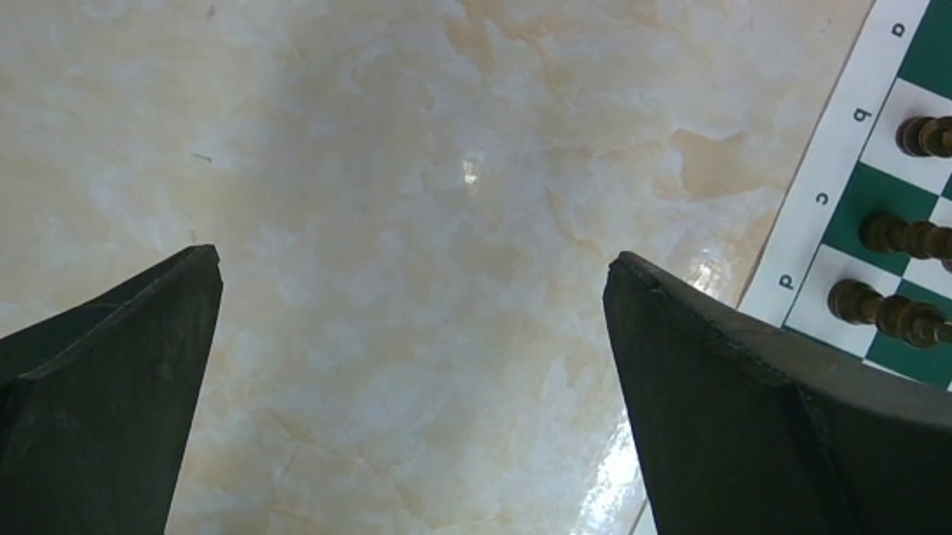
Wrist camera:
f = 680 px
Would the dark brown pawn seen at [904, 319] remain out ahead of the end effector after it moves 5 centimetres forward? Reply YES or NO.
NO
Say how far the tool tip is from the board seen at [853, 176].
about 22.6 centimetres
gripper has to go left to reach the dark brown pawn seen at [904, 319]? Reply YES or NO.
NO
